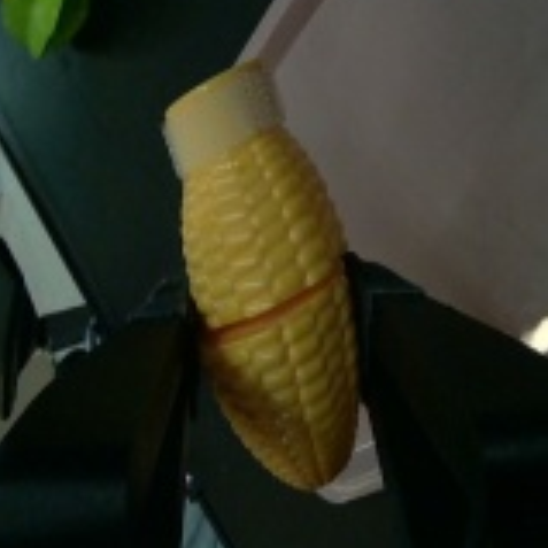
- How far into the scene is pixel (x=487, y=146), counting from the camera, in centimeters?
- Approx. 18.1 cm.
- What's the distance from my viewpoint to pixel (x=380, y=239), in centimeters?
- Approx. 21.6 cm.
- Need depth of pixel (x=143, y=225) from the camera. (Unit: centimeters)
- Approx. 33.0 cm.
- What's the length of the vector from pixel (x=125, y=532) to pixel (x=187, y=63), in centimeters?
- Approx. 22.7 cm.
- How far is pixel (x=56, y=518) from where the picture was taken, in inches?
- Approx. 2.8 in.
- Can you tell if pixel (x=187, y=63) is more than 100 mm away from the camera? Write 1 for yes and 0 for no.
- 1
